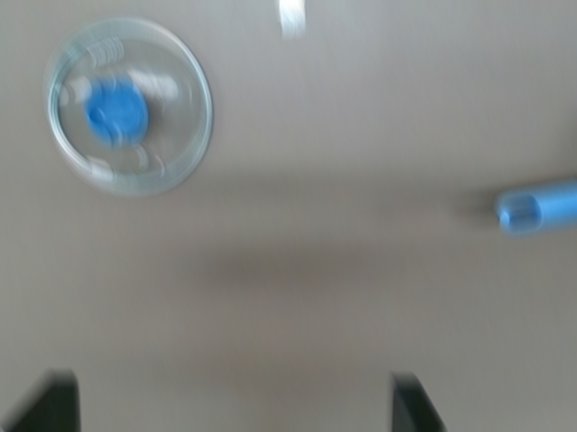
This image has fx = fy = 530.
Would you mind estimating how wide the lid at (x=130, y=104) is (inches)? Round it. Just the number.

7

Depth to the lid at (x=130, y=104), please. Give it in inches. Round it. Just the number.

20

